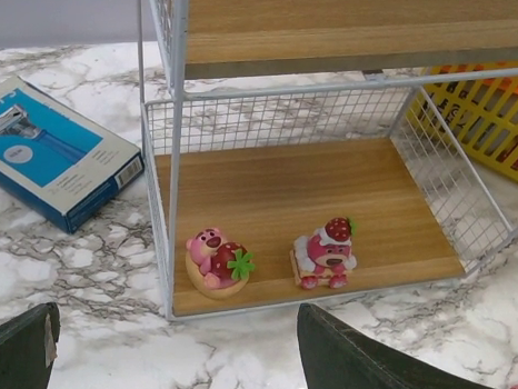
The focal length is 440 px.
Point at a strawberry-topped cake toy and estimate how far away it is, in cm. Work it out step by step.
Location: (324, 260)
Edges: (290, 255), (351, 251)
Span in pixels = √((351 − 290)² + (255 − 251)²) = 61 px
Actual span ≈ 5.2 cm
Distance from the camera = focal length × actual span / span in pixels = 440 × 5.2 / 61 = 37.5 cm
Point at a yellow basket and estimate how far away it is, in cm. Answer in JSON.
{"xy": [495, 116], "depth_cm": 46.5}
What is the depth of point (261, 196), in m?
0.458
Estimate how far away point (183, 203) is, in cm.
44.7
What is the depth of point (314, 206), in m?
0.455
